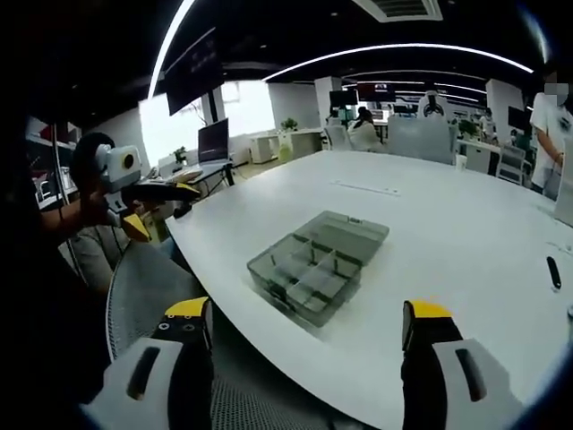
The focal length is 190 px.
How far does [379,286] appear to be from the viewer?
0.936 ft

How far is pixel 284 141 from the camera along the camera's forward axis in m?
4.271

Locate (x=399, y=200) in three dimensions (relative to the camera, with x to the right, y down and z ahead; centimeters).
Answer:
(31.2, -5.9, 53.7)

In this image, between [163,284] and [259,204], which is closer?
[163,284]

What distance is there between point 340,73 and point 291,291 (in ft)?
22.336

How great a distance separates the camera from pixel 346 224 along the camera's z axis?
0.412 meters

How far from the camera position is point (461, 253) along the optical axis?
0.290m

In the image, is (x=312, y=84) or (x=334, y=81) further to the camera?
(x=312, y=84)

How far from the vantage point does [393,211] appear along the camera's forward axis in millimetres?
484

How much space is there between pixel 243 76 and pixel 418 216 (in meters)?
5.880

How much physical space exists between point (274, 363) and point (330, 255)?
0.190 m

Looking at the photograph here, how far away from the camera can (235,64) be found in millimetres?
3272

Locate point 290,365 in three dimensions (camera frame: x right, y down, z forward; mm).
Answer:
(-13, 190, 191)

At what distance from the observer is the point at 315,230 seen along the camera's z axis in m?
0.406

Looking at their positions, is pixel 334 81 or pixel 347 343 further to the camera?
pixel 334 81

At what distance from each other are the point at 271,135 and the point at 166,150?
2.715 meters

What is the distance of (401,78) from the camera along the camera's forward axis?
397.0 cm

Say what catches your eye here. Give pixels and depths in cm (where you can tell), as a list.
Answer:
- table (465, 225)
- grey mesh chair (143, 291)
- box (318, 266): 28.4 cm
